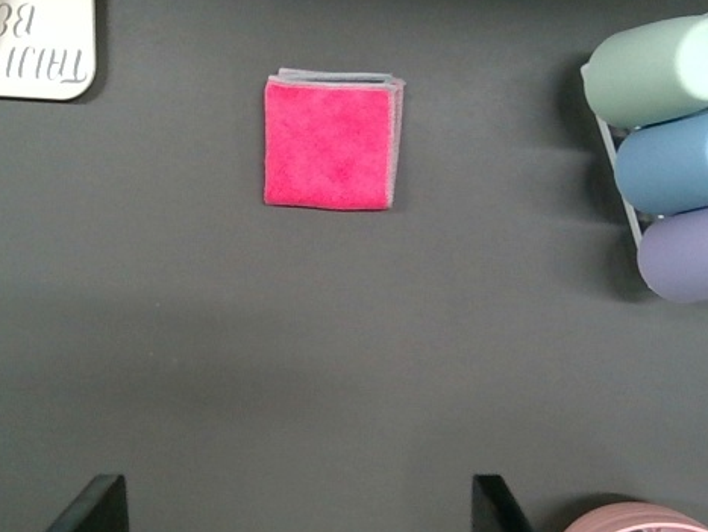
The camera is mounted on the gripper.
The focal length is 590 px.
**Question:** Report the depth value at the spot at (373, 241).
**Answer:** 57.6cm.

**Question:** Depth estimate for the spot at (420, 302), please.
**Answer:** 58.5cm.

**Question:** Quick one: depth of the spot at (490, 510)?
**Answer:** 13.0cm.

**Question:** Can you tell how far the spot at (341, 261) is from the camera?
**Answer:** 58.0cm.

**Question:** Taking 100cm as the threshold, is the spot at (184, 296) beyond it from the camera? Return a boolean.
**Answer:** False

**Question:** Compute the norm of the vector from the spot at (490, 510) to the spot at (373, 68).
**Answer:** 48.2cm.

